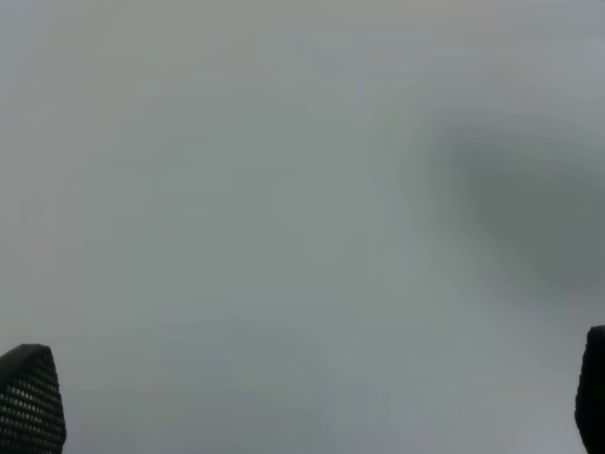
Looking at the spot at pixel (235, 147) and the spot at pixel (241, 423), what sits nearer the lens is the spot at pixel (241, 423).
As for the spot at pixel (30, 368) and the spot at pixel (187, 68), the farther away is the spot at pixel (187, 68).
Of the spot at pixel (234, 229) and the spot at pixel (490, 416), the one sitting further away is the spot at pixel (234, 229).
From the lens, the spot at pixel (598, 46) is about 0.518 metres away.
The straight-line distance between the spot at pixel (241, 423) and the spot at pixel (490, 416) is 0.139 metres.
